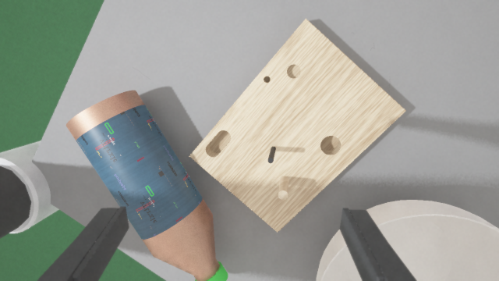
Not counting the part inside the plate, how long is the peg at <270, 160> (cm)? around 3.6 centimetres
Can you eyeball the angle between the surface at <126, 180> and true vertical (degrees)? around 84°
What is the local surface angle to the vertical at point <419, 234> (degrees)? around 90°
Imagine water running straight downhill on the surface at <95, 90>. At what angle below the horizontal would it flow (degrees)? around 0°
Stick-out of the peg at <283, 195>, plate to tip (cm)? around 3.5 centimetres
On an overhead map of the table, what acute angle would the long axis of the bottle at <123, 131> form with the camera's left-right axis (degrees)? around 60°
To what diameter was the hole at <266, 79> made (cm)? around 0.6 centimetres
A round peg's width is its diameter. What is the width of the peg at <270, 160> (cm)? around 0.5 centimetres
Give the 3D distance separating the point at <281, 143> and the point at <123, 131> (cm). around 13.5 centimetres
